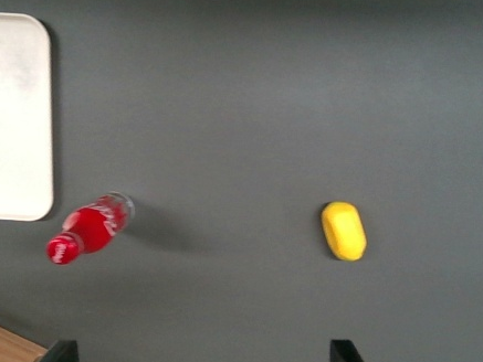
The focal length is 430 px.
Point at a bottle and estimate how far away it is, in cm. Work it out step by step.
Location: (90, 229)
Endpoints: (79, 209), (100, 248)
Size in the image = √((100 − 79)² + (248 − 209)²) = 44 px
True size ≈ 4.9 cm
Depth = focal length × true size / size in the image = 430 × 4.9 / 44 = 47.9 cm
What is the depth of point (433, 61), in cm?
54.5
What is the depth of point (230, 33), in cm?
54.1
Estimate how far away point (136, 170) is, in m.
0.576
